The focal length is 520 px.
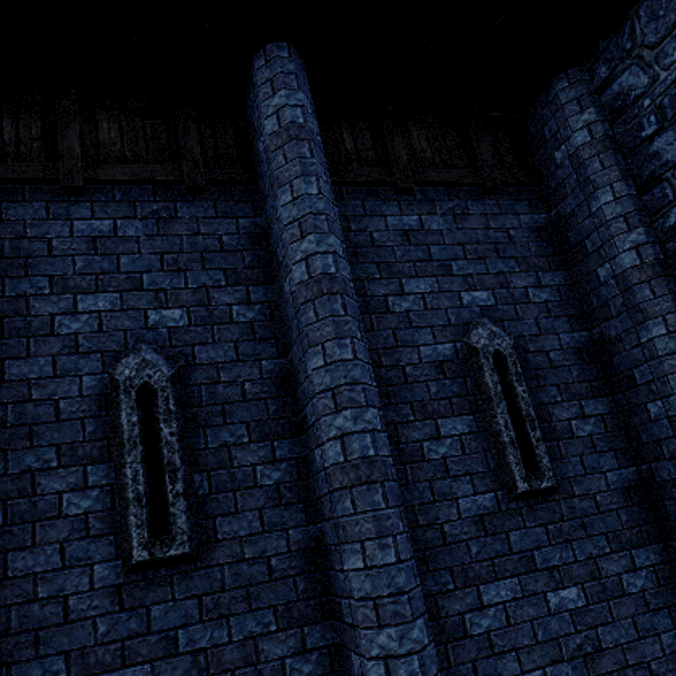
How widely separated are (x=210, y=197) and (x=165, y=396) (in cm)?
212

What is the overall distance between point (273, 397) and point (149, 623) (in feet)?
6.63

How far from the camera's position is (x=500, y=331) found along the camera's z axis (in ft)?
17.8

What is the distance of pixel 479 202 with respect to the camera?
6.16m

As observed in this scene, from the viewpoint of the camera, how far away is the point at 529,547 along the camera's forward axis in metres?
4.64

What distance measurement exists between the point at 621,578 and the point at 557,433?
56.6 inches

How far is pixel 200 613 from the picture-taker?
368cm

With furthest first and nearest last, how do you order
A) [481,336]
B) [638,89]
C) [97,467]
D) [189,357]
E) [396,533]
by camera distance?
[638,89] → [481,336] → [189,357] → [97,467] → [396,533]

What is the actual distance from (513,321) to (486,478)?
5.74 feet

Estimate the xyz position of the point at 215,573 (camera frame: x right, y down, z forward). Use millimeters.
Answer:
(-961, 1845, 3826)

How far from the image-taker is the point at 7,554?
3493 mm

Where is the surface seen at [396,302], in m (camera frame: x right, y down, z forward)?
(0.57, -0.33, 5.30)

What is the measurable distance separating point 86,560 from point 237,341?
7.07ft

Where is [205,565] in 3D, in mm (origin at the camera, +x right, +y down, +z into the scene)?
(-1036, 1782, 3828)

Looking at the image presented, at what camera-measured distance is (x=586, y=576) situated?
4.68 metres

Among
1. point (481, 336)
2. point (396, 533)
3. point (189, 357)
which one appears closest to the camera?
point (396, 533)

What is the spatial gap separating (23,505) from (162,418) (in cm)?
119

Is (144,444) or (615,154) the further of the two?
(615,154)

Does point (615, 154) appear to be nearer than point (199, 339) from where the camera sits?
No

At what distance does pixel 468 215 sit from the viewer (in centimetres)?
604

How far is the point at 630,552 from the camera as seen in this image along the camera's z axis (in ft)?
16.1

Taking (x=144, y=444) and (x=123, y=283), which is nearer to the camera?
(x=144, y=444)

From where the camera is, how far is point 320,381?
3.96 meters
